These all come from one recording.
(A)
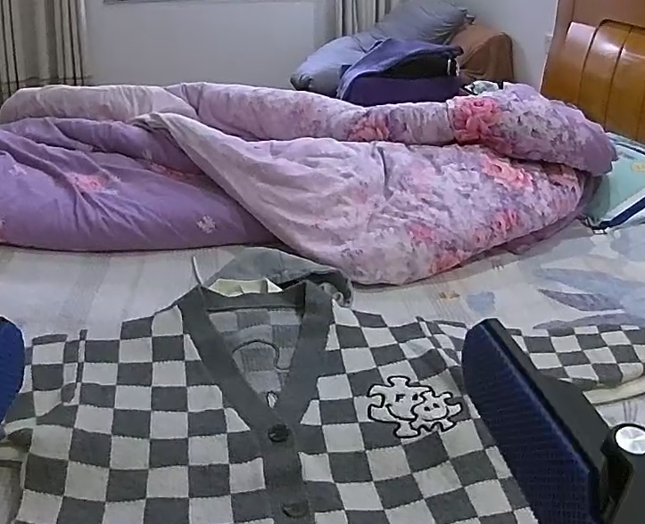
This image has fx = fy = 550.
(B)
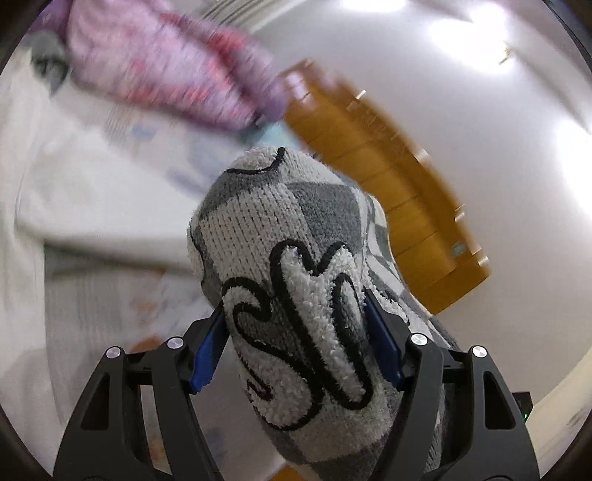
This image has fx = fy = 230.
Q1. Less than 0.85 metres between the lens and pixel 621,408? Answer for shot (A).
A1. Yes

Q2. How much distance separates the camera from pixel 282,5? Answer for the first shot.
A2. The picture puts pixel 282,5 at a depth of 2.98 metres.

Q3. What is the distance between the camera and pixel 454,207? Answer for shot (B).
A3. From where the picture was taken, pixel 454,207 is about 0.80 metres away.

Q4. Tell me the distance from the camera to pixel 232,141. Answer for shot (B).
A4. By my estimate, pixel 232,141 is 0.72 metres from the camera.

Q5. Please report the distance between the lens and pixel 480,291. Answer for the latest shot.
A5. From the lens, pixel 480,291 is about 0.75 metres away.

